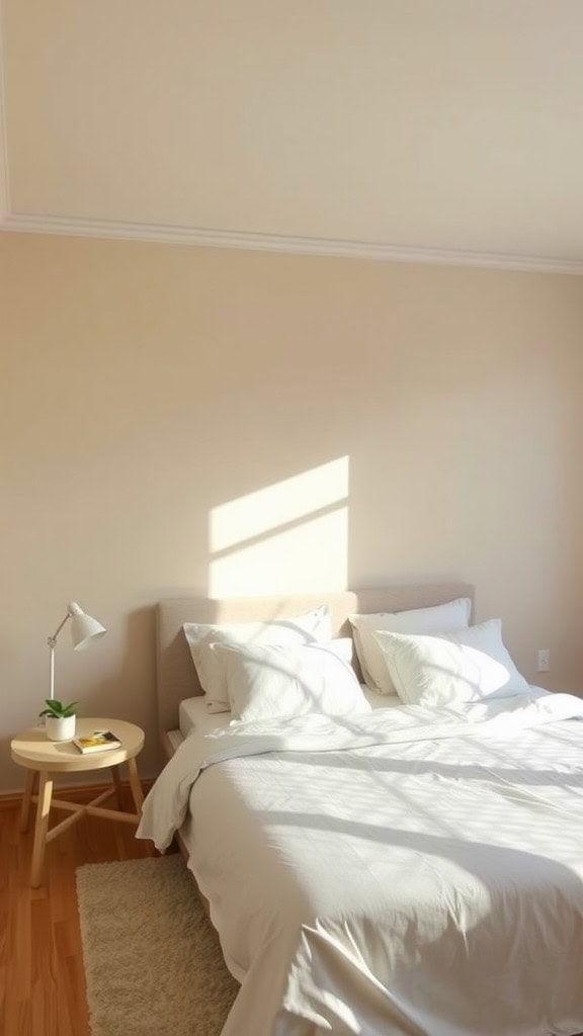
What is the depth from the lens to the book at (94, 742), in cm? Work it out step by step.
Edges: (74, 746), (119, 738)
Real span across the view ≈ 17.1 cm
Span in pixels = √((119 - 74)² + (746 - 738)²) = 46 px
Focal length ≈ 880 px
Depth = focal length × real span / span in pixels = 880 × 17.1 / 46 = 327.1 cm
